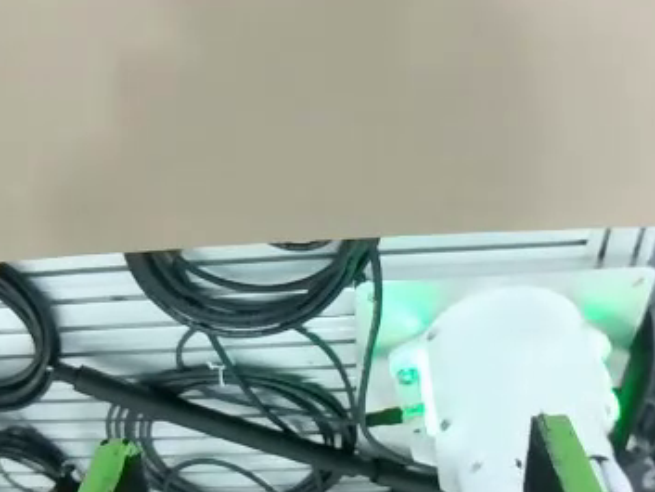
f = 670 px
Which one is closer to the lens, pixel (x=156, y=19) or pixel (x=377, y=216), in this image?
Pixel (x=156, y=19).
Tell which is farther away: pixel (x=633, y=64) or pixel (x=266, y=294).
Pixel (x=266, y=294).
distance camera pixel (x=644, y=19)
No need to be exact.
0.24 metres.
